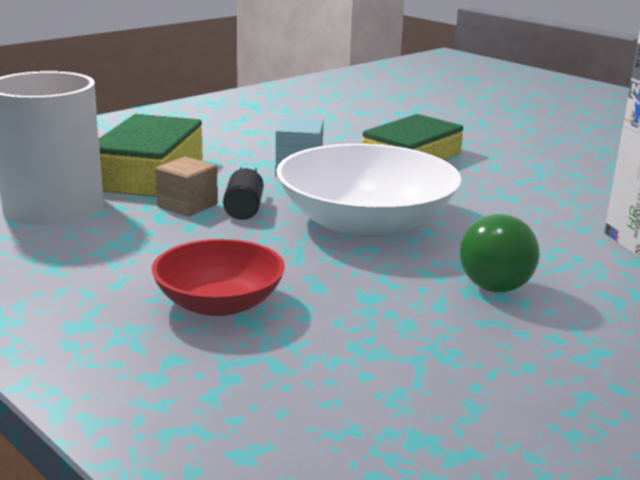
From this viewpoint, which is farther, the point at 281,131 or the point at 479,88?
the point at 479,88

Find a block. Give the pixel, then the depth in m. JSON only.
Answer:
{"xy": [186, 186], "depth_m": 0.691}

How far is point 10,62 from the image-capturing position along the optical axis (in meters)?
4.66

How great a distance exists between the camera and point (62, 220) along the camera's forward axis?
68.1 centimetres

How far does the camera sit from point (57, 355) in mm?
509

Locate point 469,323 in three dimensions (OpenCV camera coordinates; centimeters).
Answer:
(9.5, 5.3, 55.7)

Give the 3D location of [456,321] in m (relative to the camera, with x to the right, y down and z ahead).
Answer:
(0.087, 0.052, 0.559)

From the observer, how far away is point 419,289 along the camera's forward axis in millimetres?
599

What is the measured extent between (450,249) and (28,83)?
1.182 feet

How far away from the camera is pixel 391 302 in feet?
1.90

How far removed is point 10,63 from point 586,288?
14.851 feet

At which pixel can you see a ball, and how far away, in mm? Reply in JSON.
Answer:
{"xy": [499, 253], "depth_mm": 567}

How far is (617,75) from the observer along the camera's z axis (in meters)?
3.26

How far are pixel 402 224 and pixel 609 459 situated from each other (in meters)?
0.26

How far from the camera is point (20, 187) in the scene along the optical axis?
2.192 feet

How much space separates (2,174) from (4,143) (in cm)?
2.8

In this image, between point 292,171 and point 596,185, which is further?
point 596,185

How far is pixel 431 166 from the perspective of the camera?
2.384 feet

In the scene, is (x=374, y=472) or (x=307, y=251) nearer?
(x=374, y=472)
